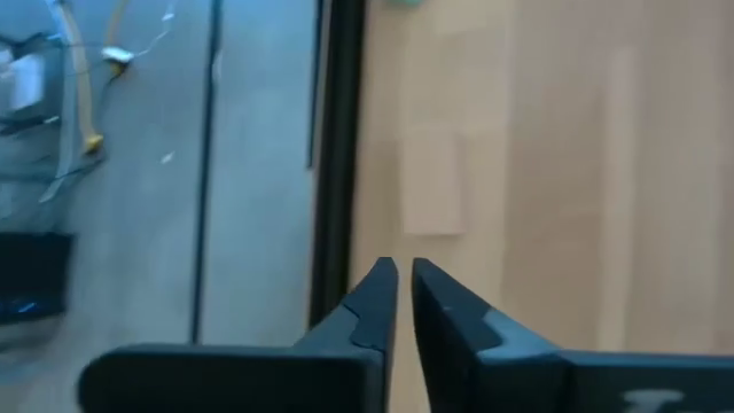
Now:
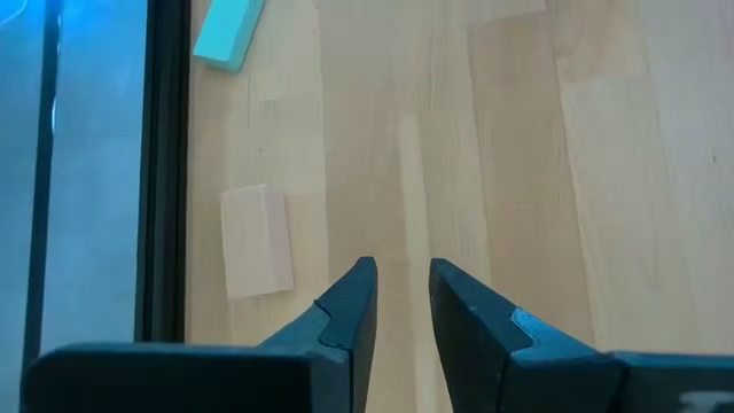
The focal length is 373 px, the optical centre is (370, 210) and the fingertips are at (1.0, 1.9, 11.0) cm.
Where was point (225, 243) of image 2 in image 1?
[404, 181]
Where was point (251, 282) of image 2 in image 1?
[427, 222]
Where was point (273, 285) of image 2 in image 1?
[449, 227]
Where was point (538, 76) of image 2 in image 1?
out of view
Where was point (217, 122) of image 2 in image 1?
[392, 55]
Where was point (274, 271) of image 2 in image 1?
[449, 214]
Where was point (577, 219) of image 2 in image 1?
out of view
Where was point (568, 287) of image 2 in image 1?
out of view
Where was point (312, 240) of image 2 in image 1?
[488, 184]
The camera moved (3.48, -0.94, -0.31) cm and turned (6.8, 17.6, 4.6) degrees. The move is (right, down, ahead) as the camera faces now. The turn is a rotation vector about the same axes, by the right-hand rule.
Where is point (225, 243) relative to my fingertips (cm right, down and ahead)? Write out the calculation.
Same point in image 1: (404, 181)
Lens distortion: small
Without the rotation = (404, 181) rotated by (-6.8, -17.6, -4.6) degrees = (287, 228)
Parallax in x = 287 − 225 = 62 px
Pixels from centre = 287 − 370 = -83 px
Depth = (focal length × move right − pixels from centre × move ahead) ÷ parallax = (373 × 3.48 − (-83) × (-0.31)) ÷ 62 = (1298.04 − 25.73) ÷ 62 = 1272.31 ÷ 62 = 20.5 cm
Right of the camera = (x − centre x) × depth ÷ focal length = (225 − 370) × 20.5 ÷ 373 = -8.0 cm
Down from the camera = (y − centre y) × depth ÷ focal length = (243 − 210) × 20.5 ÷ 373 = 1.8 cm
Offset = (right, down, depth) − fingertips = (-8.0, 1.8, 20.5) − (1.0, 1.9, 11.0) = (-9.0, -0.1, 9.5) cm
Would closing now pinch that exact spot? no
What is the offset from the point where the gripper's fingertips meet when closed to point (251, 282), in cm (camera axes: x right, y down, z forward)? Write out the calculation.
Same point in image 1: (427, 222)
Lens distortion: small
Without the rotation = (427, 222) rotated by (-6.8, -17.6, -4.6) degrees = (314, 267)
Parallax in x = 314 − 251 = 63 px
Pixels from centre = 314 − 370 = -56 px
Depth = (focal length × move right − pixels from centre × move ahead) ÷ parallax = (373 × 3.48 − (-56) × (-0.31)) ÷ 63 = (1298.04 − 17.36) ÷ 63 = 1280.68 ÷ 63 = 20.3 cm
Right of the camera = (x − centre x) × depth ÷ focal length = (251 − 370) × 20.3 ÷ 373 = -6.5 cm
Down from the camera = (y − centre y) × depth ÷ focal length = (282 − 210) × 20.3 ÷ 373 = 3.9 cm
Offset = (right, down, depth) − fingertips = (-6.5, 3.9, 20.3) − (1.0, 1.9, 11.0) = (-7.5, 2.0, 9.3) cm
Would closing now pinch that exact spot? no
